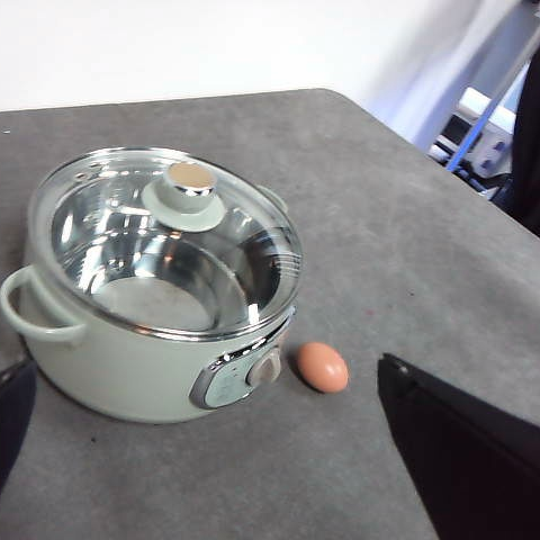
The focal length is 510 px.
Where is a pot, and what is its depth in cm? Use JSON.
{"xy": [158, 281], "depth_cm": 56.4}
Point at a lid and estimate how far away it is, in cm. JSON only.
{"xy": [165, 242], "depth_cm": 54.0}
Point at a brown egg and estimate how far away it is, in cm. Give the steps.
Pixel: (323, 366)
Opposite edges: (298, 367), (347, 367)
Span in the image = 347 - 298 = 49 px
Actual span ≈ 5.0 cm
Depth = focal length × actual span / span in the image = 510 × 5.0 / 49 = 52.0 cm
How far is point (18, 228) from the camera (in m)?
0.590
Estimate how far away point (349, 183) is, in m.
0.862
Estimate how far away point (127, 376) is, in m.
0.385
